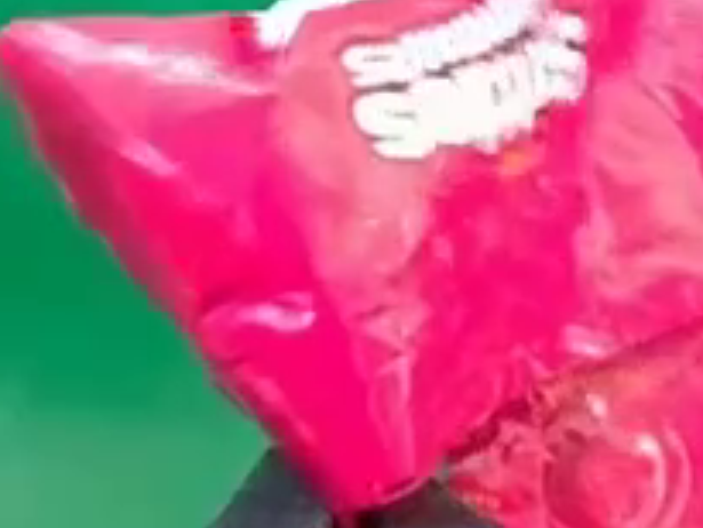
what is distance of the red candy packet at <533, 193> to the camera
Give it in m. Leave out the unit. 0.095
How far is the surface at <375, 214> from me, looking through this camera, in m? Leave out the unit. 0.087
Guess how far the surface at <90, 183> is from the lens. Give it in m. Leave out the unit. 0.084
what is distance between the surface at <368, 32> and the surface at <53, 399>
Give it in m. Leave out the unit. 0.119
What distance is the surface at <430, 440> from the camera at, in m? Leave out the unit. 0.089
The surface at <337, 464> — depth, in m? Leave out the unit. 0.086
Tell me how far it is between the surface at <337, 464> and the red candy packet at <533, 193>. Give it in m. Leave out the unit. 0.028
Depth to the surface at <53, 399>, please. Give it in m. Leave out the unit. 0.188
